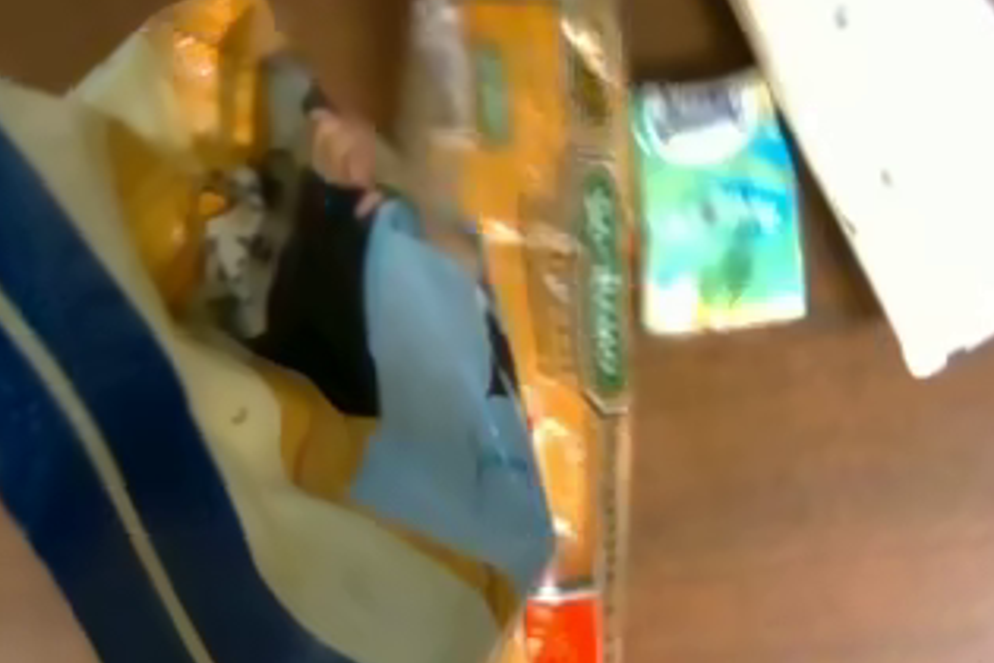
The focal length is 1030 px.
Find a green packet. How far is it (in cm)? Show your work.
Location: (724, 247)
Endpoints: (707, 83), (726, 329)
Span in the image = √((726 − 707)² + (329 − 83)²) = 247 px
True span ≈ 7.8 cm
Depth = focal length × true span / span in the image = 1030 × 7.8 / 247 = 32.5 cm
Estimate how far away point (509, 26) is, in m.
0.284
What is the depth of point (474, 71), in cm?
28.6
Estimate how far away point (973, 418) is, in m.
0.317
